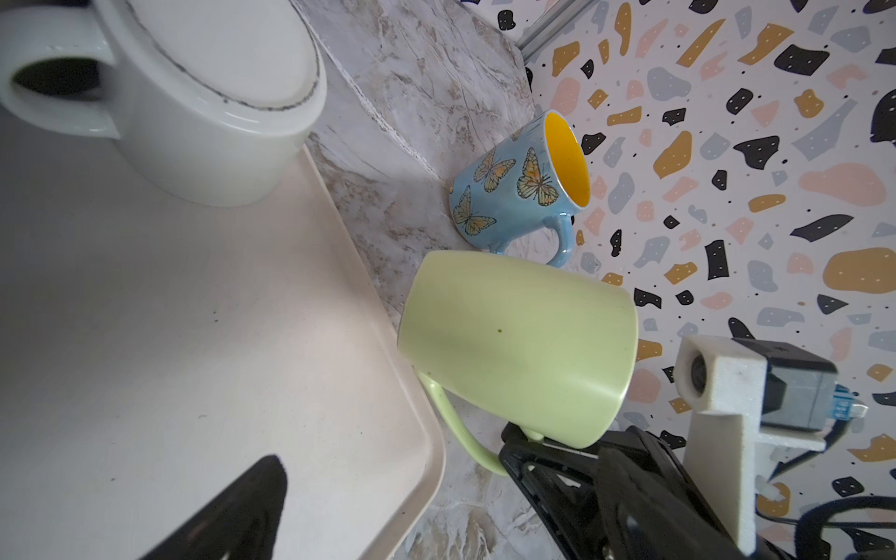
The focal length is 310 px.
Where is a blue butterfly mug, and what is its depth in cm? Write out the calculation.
Position in the image: (524, 189)
Endpoints: (492, 148), (570, 257)
Apparent size = sqrt((570 - 492)^2 + (257 - 148)^2) = 134 px
Physical size: about 11.2 cm
Distance = focal length * physical size / apparent size = 310 * 11.2 / 134 = 25.9 cm
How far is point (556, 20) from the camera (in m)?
0.518
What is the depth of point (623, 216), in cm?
52.5
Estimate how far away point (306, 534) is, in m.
0.179
